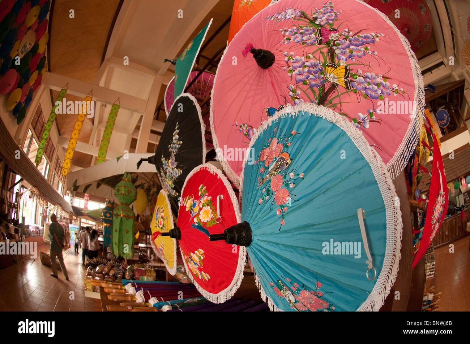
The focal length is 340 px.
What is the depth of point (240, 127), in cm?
167.8
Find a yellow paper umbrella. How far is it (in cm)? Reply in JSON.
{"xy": [163, 227], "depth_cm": 243.5}
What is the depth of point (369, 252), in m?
0.875
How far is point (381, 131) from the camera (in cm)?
112.6
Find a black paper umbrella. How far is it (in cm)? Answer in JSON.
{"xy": [179, 147], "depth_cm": 216.1}
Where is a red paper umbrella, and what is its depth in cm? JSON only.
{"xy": [206, 222], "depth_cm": 163.4}
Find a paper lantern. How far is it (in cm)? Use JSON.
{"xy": [124, 218], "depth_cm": 369.4}
